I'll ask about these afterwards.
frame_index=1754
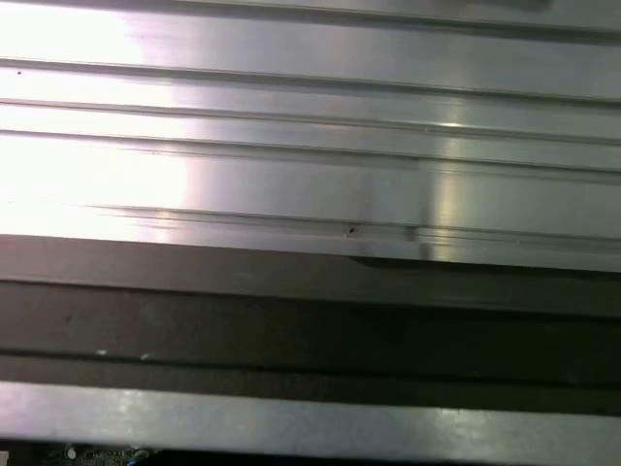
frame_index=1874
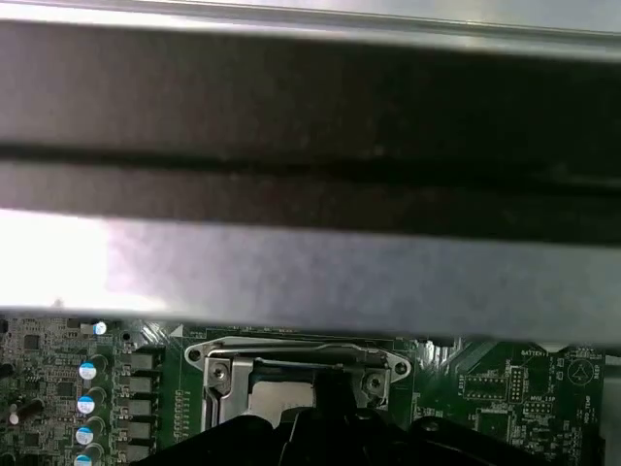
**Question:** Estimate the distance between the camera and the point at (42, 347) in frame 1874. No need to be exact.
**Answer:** 18 centimetres

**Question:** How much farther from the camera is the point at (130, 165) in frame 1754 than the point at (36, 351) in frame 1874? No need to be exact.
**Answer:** 5 centimetres

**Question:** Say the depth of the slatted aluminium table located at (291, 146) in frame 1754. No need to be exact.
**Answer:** 22 centimetres

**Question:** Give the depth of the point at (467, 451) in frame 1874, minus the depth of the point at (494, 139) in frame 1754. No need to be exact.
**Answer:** -12 centimetres

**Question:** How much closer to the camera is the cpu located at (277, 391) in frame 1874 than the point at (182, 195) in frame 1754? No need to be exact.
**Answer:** 6 centimetres

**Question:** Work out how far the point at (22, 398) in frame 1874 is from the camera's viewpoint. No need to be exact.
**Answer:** 18 centimetres

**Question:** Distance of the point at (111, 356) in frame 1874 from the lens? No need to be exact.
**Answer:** 18 centimetres

